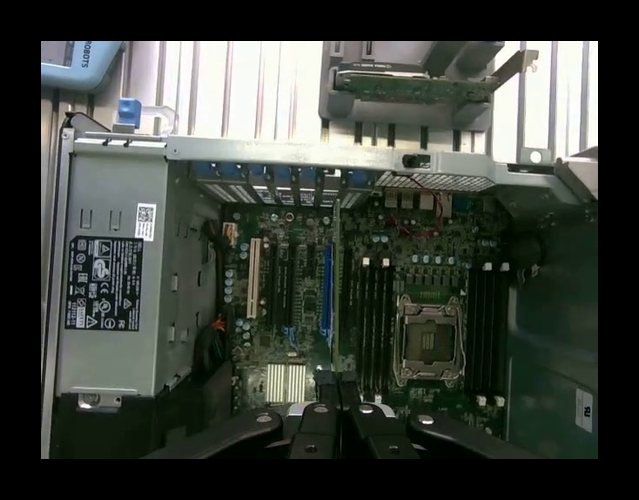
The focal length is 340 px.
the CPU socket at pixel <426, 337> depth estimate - 38.3 centimetres
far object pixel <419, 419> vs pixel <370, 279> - pixel <370, 279>
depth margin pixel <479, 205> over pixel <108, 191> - 15.7 centimetres
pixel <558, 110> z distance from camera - 42.0 centimetres
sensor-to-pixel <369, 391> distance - 38.0 centimetres
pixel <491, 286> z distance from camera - 38.8 centimetres
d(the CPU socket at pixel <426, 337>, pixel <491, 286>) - 9.4 centimetres
